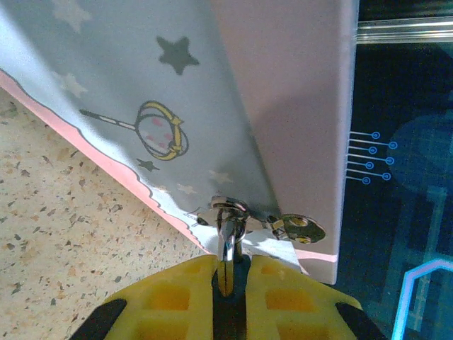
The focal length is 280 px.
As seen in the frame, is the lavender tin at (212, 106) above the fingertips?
yes
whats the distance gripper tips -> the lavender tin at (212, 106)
about 0.065 metres
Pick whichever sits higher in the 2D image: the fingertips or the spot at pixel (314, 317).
the fingertips
